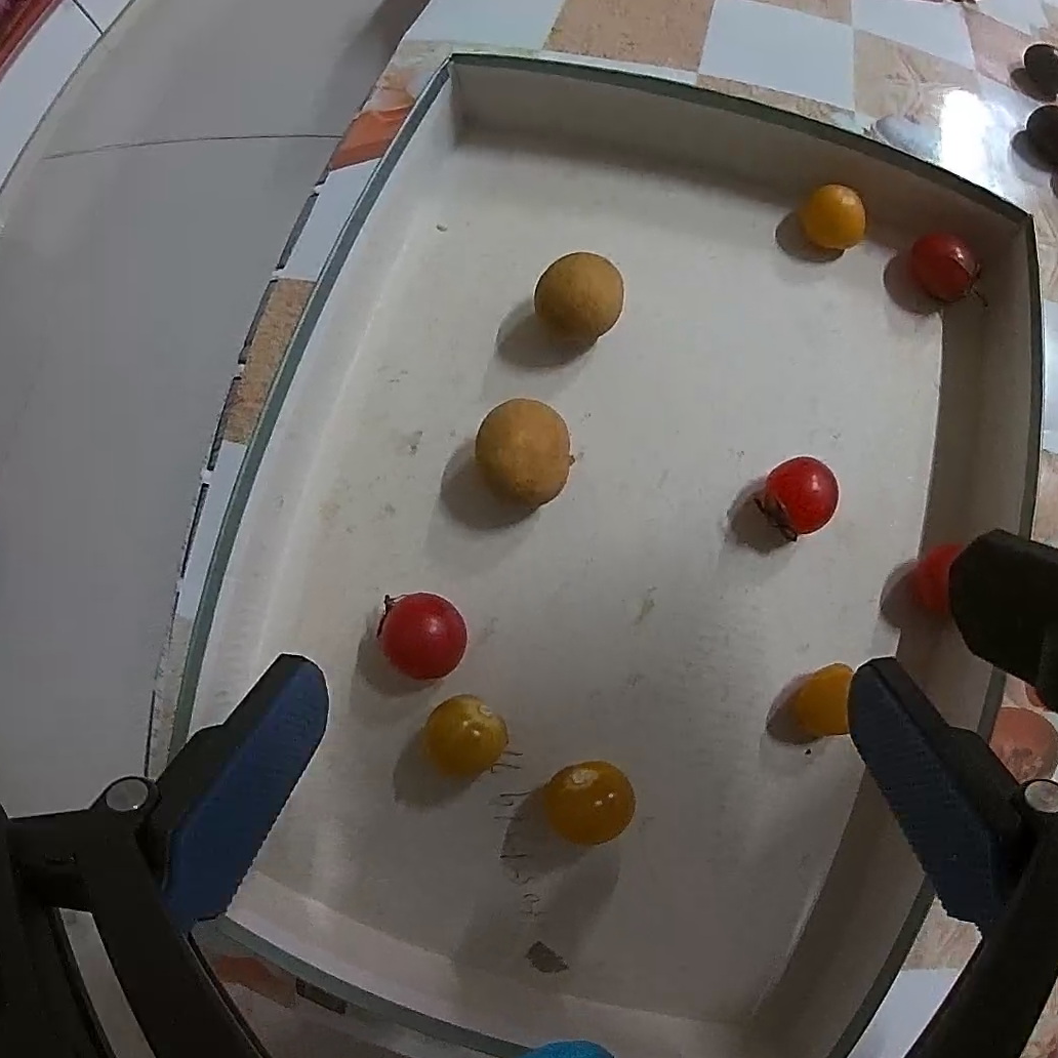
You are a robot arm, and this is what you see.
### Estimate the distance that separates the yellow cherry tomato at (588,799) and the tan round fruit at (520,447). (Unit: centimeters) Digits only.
9.3

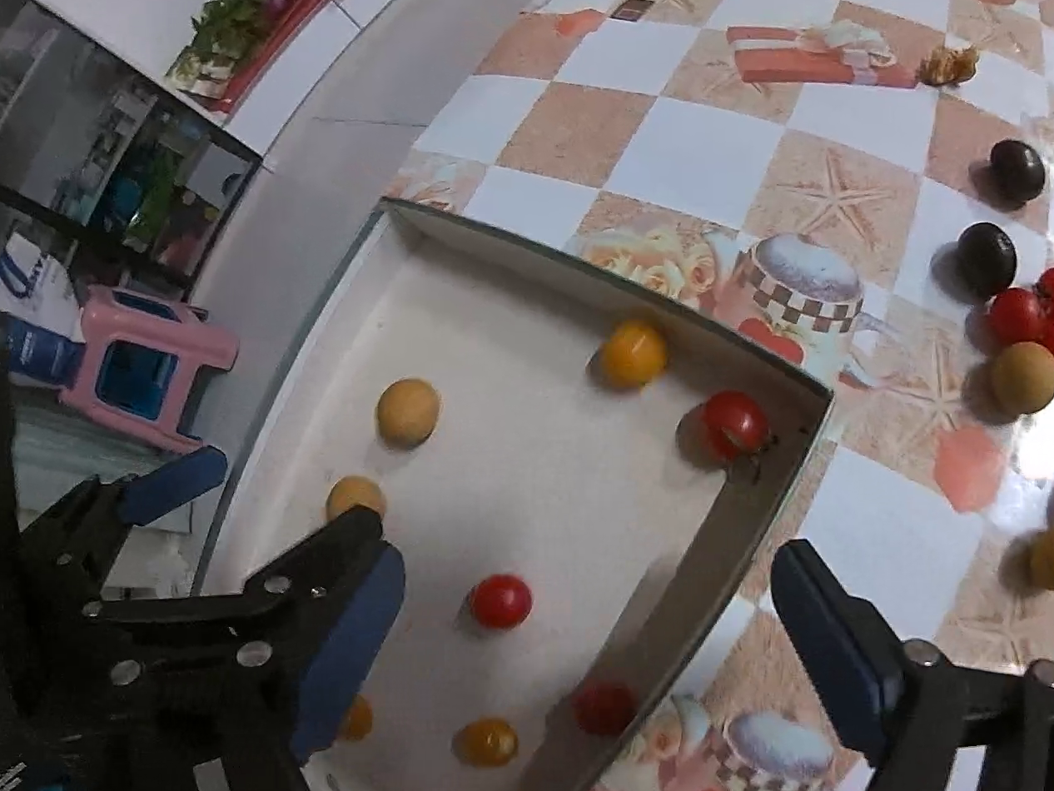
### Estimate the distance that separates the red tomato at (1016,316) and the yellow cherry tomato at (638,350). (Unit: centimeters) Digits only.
14.4

